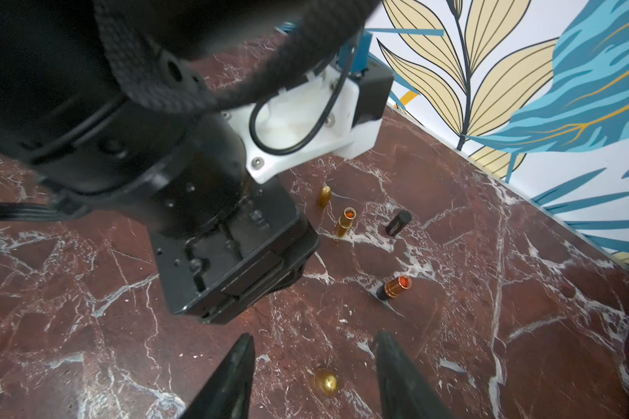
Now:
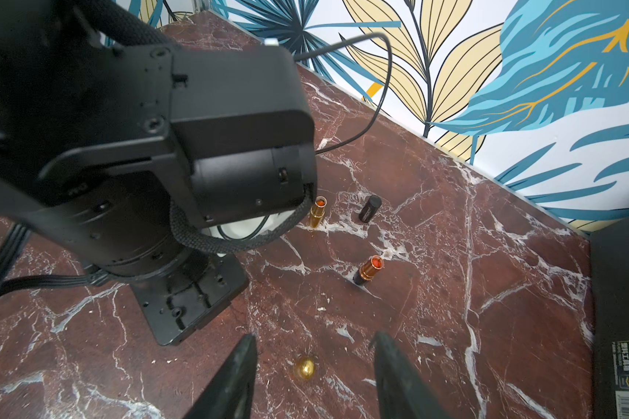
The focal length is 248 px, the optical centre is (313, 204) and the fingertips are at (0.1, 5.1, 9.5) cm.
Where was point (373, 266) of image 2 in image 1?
[400, 285]
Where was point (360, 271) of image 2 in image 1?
[385, 287]
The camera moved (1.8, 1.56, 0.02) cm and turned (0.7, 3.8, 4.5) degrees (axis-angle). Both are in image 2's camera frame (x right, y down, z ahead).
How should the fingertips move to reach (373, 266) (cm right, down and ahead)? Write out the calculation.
Match in image 1: (400, 285)
Lens distortion: small
Without the rotation = (400, 285) rotated by (-0.7, -3.8, -4.5) degrees = (388, 280)
Parallax in x = 388 - 373 = 15 px
Pixels from centre = 388 - 313 = 75 px
Depth = (focal length * move right - pixels from centre * move ahead) / parallax = (248 * 1.8 - 75 * 0.02) / 15 = (446.4 - 1.5) / 15 = 444.9 / 15 = 29.7 cm
Right of the camera: about 7.1 cm
Down from the camera: about 6.9 cm
From the fingertips = (right, down, depth) - fingertips = (7.1, 6.9, 29.7) - (0.1, 5.1, 9.5) = (7.0, 1.8, 20.2) cm
Between the fingers? no
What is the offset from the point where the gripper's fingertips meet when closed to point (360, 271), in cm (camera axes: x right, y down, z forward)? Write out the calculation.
Match in image 1: (385, 287)
Lens distortion: small
Without the rotation = (385, 287) rotated by (-0.7, -3.8, -4.5) degrees = (374, 284)
Parallax in x = 374 - 360 = 14 px
Pixels from centre = 374 - 313 = 61 px
Depth = (focal length * move right - pixels from centre * move ahead) / parallax = (248 * 1.8 - 61 * 0.02) / 14 = (446.4 - 1.22) / 14 = 445.18 / 14 = 31.8 cm
Right of the camera: about 6.0 cm
Down from the camera: about 8.0 cm
From the fingertips = (right, down, depth) - fingertips = (6.0, 8.0, 31.8) - (0.1, 5.1, 9.5) = (5.9, 2.9, 22.3) cm
Between the fingers? no
